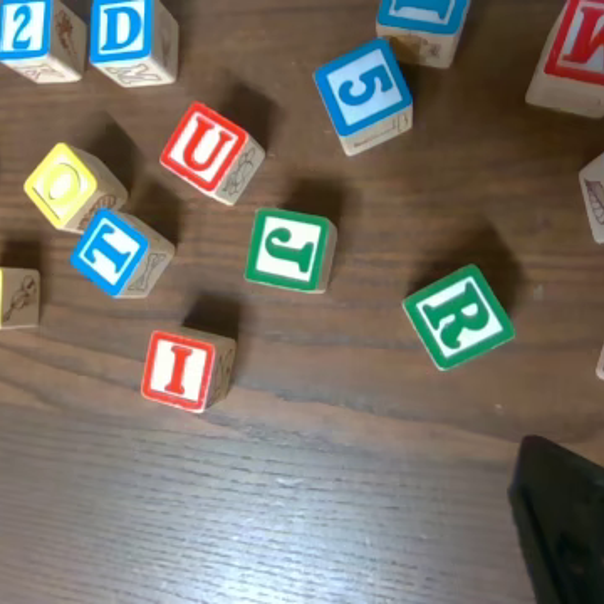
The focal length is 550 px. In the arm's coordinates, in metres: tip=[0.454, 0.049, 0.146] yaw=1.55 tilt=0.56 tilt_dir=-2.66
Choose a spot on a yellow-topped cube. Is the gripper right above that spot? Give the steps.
Yellow-topped cube: at (72, 185)
Where the gripper would land: (333, 397)
Offset right in the picture ≈ -0.112 m
Offset up in the picture ≈ 0.095 m
Picture right, in the arm's axes = (cos(yaw), sin(yaw)) = (cos(1.55), sin(1.55)) = (0.021, 1.000)
Picture up, in the arm's axes = (-sin(yaw), cos(yaw)) = (-1.000, 0.021)
Move = offset right · picture right + offset up · picture up = -0.112 · (0.021, 1.000) + 0.095 · (-1.000, 0.021) = (-0.097, -0.110) m
Goal = tip + move = (0.454, 0.049) + (-0.097, -0.110) = (0.357, -0.061) m
Length of the move = √((-0.097)² + (-0.110)²) = 0.147 m
Lined up (within 0.02 m)? 0.147 ≥ 0.02, so no
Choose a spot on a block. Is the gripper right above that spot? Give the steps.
Block: at (213, 156)
Where the gripper would land: (333, 397)
Offset right in the picture ≈ -0.044 m
Offset up in the picture ≈ 0.101 m
Picture right, in the arm's axes = (cos(yaw), sin(yaw)) = (cos(1.55), sin(1.55)) = (0.021, 1.000)
Picture up, in the arm's axes = (-sin(yaw), cos(yaw)) = (-1.000, 0.021)
Move = offset right · picture right + offset up · picture up = -0.044 · (0.021, 1.000) + 0.101 · (-1.000, 0.021) = (-0.102, -0.042) m
Goal = tip + move = (0.454, 0.049) + (-0.102, -0.042) = (0.352, 0.007) m
Length of the move = √((-0.102)² + (-0.042)²) = 0.110 m
Lined up (within 0.02 m)? 0.110 ≥ 0.02, so no
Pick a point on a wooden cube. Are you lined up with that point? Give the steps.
Wooden cube: at (192, 354)
Where the gripper would land: (333, 397)
Offset right in the picture ≈ -0.054 m
Offset up in the picture ≈ 0.020 m
Picture right, in the arm's axes = (cos(yaw), sin(yaw)) = (cos(1.55), sin(1.55)) = (0.021, 1.000)
Picture up, in the arm's axes = (-sin(yaw), cos(yaw)) = (-1.000, 0.021)
Move = offset right · picture right + offset up · picture up = -0.054 · (0.021, 1.000) + 0.020 · (-1.000, 0.021) = (-0.021, -0.054) m
Goal = tip + move = (0.454, 0.049) + (-0.021, -0.054) = (0.433, -0.005) m
Length of the move = √((-0.021)² + (-0.054)²) = 0.058 m
Lined up (within 0.02 m)? 0.058 ≥ 0.02, so no
